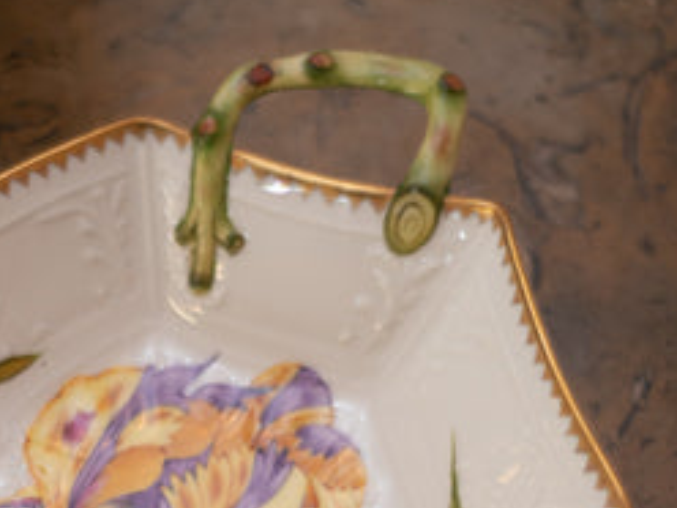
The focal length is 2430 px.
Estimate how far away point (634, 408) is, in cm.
44.5
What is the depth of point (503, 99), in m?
0.48
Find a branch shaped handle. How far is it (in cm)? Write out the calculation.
Pixel: (320, 75)
Edges: (192, 181), (465, 107)
Size in the image = sqrt((465 - 192)^2 + (181 - 107)^2) = 283 px
Physical size: about 5.0 cm
Depth = focal length * physical size / size in the image = 2430 * 5.0 / 283 = 42.9 cm
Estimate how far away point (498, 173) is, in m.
0.47
